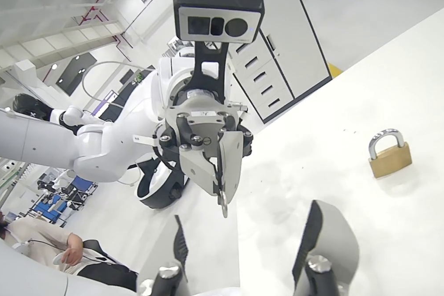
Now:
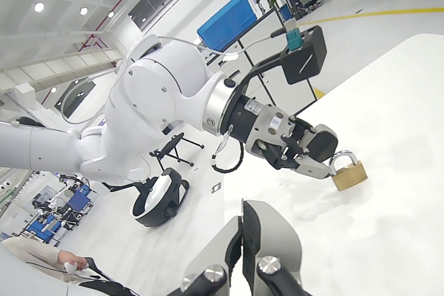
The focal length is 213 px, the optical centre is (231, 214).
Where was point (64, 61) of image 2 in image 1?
[64, 36]
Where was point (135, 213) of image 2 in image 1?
[139, 195]
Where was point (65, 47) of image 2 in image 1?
[65, 21]
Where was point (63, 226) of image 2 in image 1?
[69, 206]
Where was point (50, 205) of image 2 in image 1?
[54, 186]
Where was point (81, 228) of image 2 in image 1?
[87, 208]
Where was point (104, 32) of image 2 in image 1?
[104, 4]
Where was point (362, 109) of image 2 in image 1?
[399, 82]
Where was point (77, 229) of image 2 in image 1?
[83, 209]
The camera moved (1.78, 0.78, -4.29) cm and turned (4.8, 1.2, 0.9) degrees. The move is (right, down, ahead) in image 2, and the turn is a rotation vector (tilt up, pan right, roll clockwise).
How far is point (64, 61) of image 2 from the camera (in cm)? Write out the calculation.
Same point in image 1: (64, 36)
Lens distortion: too large to triangulate
Depth by eye ≈ 430.1 cm
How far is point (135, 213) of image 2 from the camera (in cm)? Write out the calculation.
Same point in image 1: (139, 195)
Lens distortion: small
Without the rotation = (139, 195) rotated by (-4.8, -1.2, -0.9) degrees = (134, 214)
Disparity in x = 134 - 135 = -1 px, too small to triangulate
Depth by eye ≈ 262.8 cm
